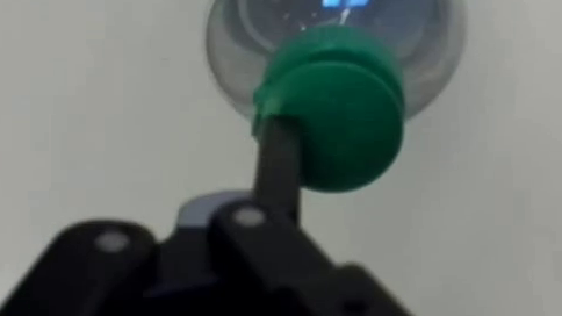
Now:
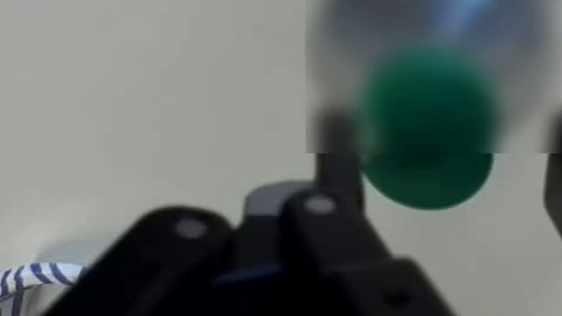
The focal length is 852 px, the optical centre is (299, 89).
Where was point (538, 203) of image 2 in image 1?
[480, 194]
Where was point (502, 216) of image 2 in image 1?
[446, 213]
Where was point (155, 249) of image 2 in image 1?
on the gripper
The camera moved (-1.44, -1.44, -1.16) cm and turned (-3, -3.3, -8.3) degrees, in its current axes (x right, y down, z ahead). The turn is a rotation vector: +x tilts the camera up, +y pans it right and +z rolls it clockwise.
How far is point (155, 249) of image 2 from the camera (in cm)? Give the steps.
Same point in image 1: it moves with the camera, so can't triangulate
Depth ~ 11.2 cm
